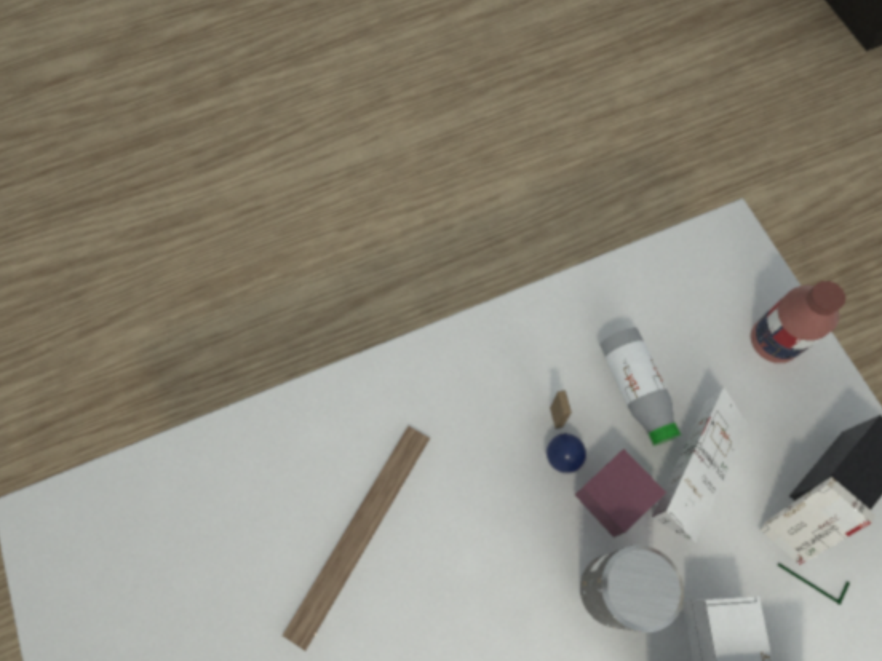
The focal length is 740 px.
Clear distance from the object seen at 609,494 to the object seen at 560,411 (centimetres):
5.6 centimeters
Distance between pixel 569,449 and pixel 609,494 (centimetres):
5.7 centimeters
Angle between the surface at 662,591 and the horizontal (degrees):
0 deg
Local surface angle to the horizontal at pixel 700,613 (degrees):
89 deg
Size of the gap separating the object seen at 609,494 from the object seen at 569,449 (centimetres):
1.4 centimeters
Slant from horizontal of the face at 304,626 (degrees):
0 deg
